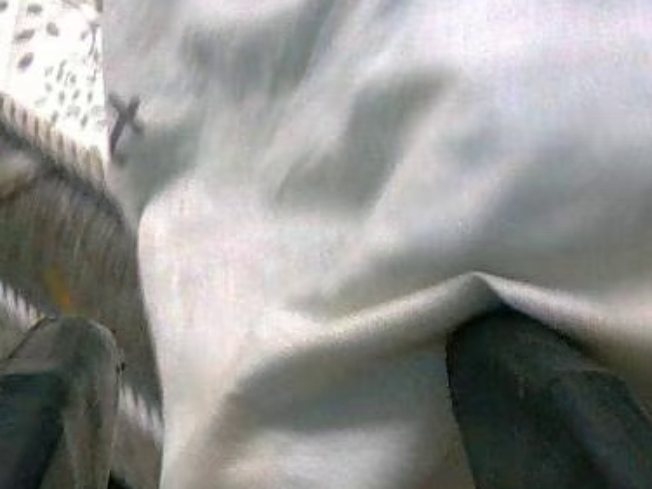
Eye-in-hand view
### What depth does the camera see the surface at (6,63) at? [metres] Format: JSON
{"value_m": 0.271}

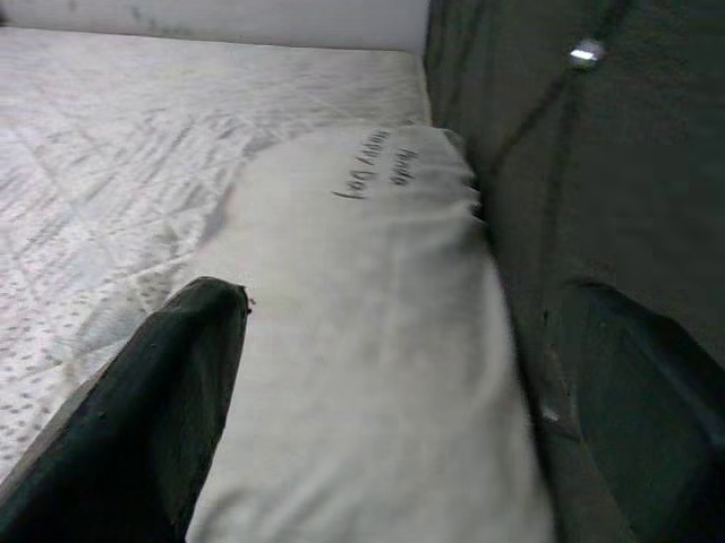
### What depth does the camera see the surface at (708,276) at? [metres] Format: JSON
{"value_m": 0.167}

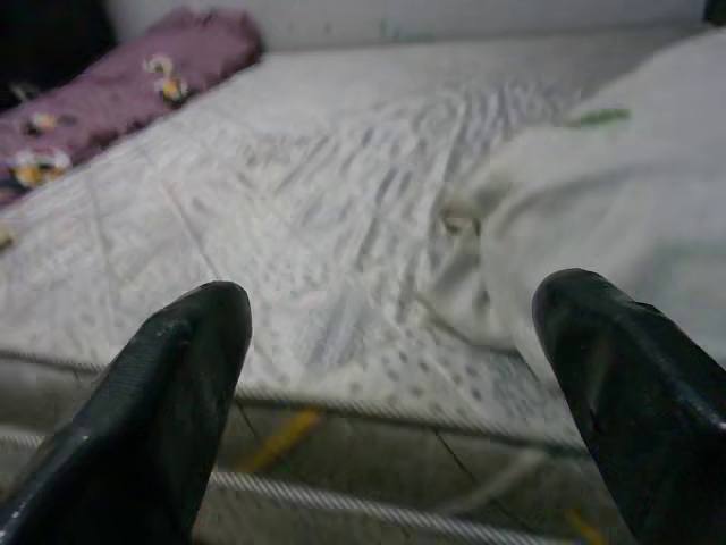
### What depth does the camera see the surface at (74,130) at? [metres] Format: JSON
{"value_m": 0.932}

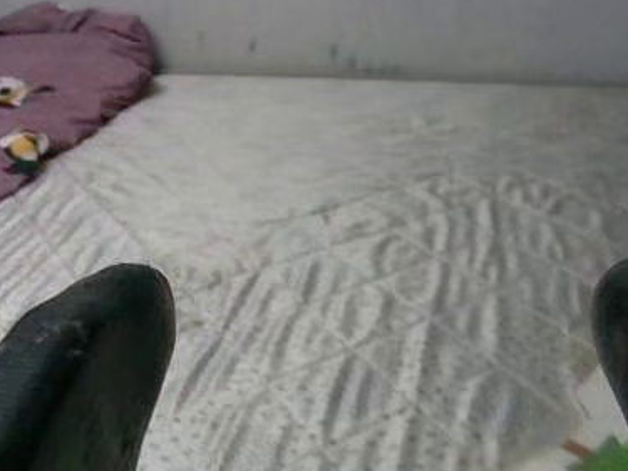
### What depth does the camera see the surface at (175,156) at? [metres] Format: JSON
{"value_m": 1.166}

